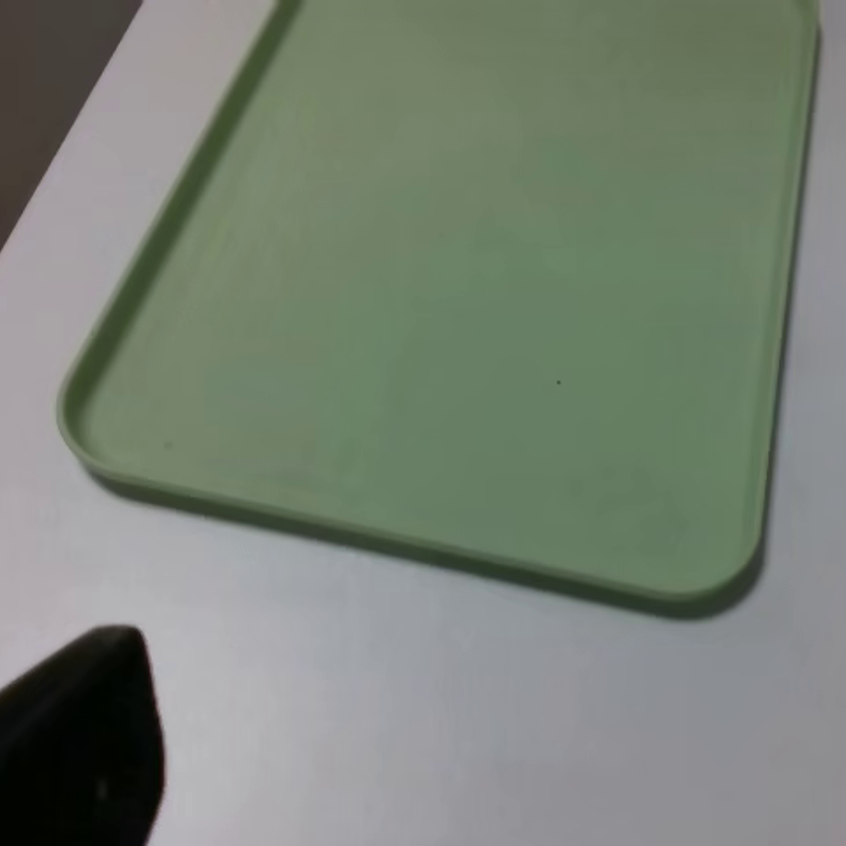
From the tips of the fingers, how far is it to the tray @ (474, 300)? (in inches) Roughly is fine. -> 13
